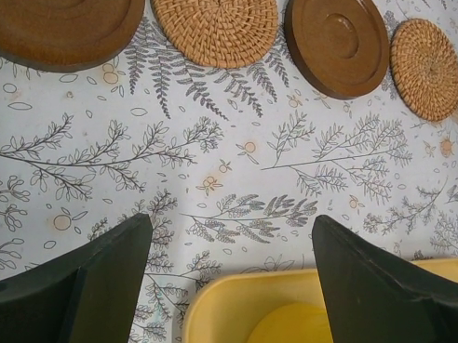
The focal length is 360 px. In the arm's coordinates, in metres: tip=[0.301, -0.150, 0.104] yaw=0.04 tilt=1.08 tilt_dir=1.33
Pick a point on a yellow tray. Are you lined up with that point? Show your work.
Yellow tray: pixel (228, 309)
Spot straight below the gripper: (164, 224)
Error right in the picture ≈ 0.044 m
Error up in the picture ≈ -0.057 m
Picture right, in the arm's axes = (cos(yaw), sin(yaw)) = (cos(0.04), sin(0.04)) = (0.999, 0.040)
Picture up, in the arm's axes = (-sin(yaw), cos(yaw)) = (-0.040, 0.999)
Move = error right * picture right + error up * picture up = 0.044 * (0.999, 0.040) + (-0.057) * (-0.040, 0.999) = (0.046, -0.055) m
Goal = tip + move = (0.301, -0.150) + (0.046, -0.055) = (0.347, -0.205) m
Length of the move = sqrt(0.046^2 + (-0.055)^2) = 0.072 m
Lined up (within 0.02 m)? 0.072 >= 0.02, so no
